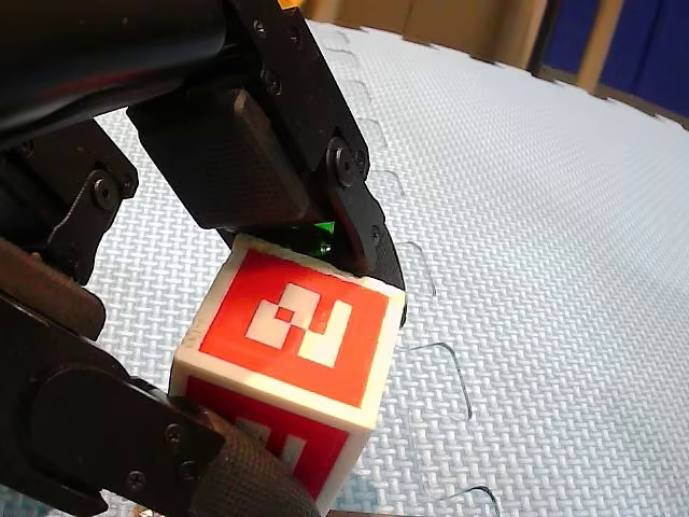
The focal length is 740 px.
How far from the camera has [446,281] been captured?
25.3 cm

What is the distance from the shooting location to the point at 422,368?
0.21 m

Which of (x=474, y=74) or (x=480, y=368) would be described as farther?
(x=474, y=74)

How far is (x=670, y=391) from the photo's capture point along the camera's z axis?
0.23 metres

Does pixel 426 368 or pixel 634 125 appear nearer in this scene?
pixel 426 368

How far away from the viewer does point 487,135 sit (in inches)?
14.85

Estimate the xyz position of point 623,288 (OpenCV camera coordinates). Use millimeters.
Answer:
(136, -3, 277)

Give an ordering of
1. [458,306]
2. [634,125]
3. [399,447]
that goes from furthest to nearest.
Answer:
1. [634,125]
2. [458,306]
3. [399,447]

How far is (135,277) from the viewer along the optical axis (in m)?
0.22

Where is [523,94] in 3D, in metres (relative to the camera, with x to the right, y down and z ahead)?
(0.153, -0.136, 0.459)

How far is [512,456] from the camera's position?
7.51 inches

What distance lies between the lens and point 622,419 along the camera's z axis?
0.692ft

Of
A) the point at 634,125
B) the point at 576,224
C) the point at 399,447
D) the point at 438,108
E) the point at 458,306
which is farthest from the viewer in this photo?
the point at 634,125

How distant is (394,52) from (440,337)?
296 millimetres

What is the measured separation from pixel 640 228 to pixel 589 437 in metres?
0.17

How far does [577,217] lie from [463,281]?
0.10 metres

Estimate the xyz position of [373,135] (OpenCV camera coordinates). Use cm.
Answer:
(3.5, -7.5, 34.1)

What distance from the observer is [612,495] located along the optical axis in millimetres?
183

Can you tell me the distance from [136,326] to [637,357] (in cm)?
17.5

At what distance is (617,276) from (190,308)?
0.18m

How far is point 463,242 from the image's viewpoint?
277 millimetres

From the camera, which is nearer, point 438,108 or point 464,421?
point 464,421

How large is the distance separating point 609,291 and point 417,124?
0.14 metres
